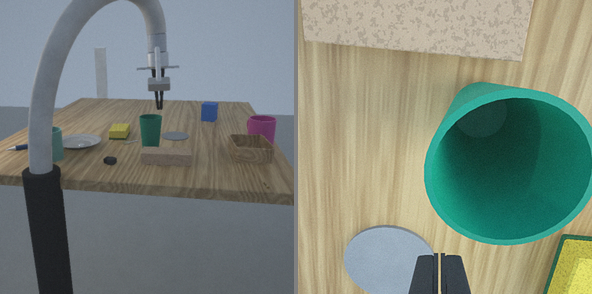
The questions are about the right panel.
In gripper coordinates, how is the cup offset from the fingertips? 4.4 cm right / 1.1 cm up / 6.6 cm forward.
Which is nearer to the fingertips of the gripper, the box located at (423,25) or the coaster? The box.
